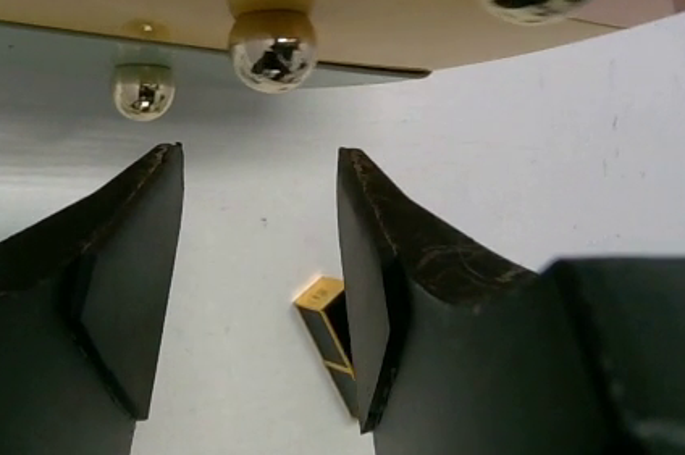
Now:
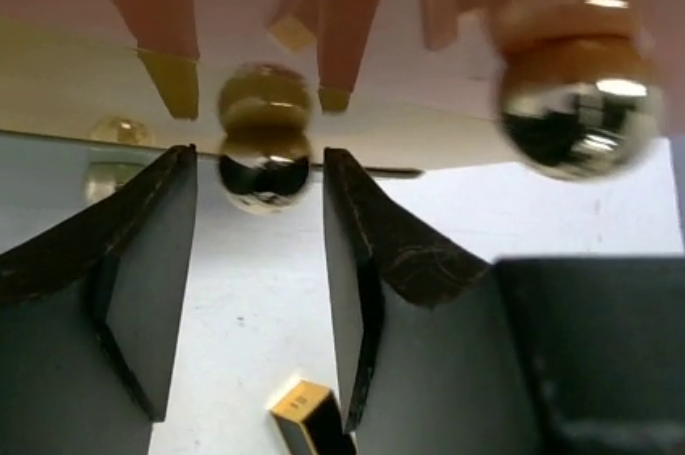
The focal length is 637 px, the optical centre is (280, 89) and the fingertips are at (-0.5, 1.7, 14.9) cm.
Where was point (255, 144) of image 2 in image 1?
[262, 26]
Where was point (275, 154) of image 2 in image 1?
[281, 35]
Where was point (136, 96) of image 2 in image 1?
out of view
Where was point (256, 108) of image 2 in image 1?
out of view
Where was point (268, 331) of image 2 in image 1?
[291, 231]
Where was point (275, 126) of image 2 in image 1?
[280, 9]
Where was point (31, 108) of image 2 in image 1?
[61, 2]
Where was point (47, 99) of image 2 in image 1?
out of view
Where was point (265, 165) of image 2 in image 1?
[272, 47]
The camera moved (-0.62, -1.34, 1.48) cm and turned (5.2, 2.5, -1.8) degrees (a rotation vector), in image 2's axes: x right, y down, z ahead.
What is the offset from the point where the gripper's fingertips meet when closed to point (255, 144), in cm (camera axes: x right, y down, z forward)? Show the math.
Match in image 1: (262, 26)
Lens distortion: small
With the camera's turn undone = (262, 26) rotated by (-5.2, -2.5, 1.8) degrees = (235, 83)
Parallax in y = 83 - 144 = -61 px
Pixels from centre = 83 - 89 = -6 px
Depth = (focal length · move down - pixels from centre · move ahead) / parallax = (637 · (-1.34) - (-6) · 1.48) / (-61) = (-853.58 - (-8.88)) / (-61) = -844.7 / (-61) = 13.8 cm
Right of the camera = (x - centre x) · depth / focal length = (255 - 280) · 13.8 / 637 = -0.5 cm
Down from the camera = (y - centre y) · depth / focal length = (144 - 89) · 13.8 / 637 = 1.2 cm
From the fingertips = (right, down, depth) - fingertips = (-0.5, 1.2, 13.8) - (-0.5, 1.7, 14.9) = (0.0, -0.5, -1.1) cm
Would closing now pinch that exact spot? maybe
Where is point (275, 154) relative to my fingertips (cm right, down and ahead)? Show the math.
Match in image 1: (281, 35)
Lens distortion: small
With the camera's turn undone = (281, 35) rotated by (-5.2, -2.5, 1.8) degrees = (254, 93)
Parallax in y = 93 - 154 = -61 px
Pixels from centre = 93 - 89 = 4 px
Depth = (focal length · move down - pixels from centre · move ahead) / parallax = (637 · (-1.34) - 4 · 1.48) / (-61) = (-853.58 - 5.92) / (-61) = -859.5 / (-61) = 14.1 cm
Right of the camera = (x - centre x) · depth / focal length = (275 - 280) · 14.1 / 637 = -0.1 cm
Down from the camera = (y - centre y) · depth / focal length = (154 - 89) · 14.1 / 637 = 1.4 cm
From the fingertips = (right, down, depth) - fingertips = (-0.1, 1.4, 14.1) - (-0.5, 1.7, 14.9) = (0.4, -0.3, -0.8) cm
Would closing now pinch that exact spot? yes
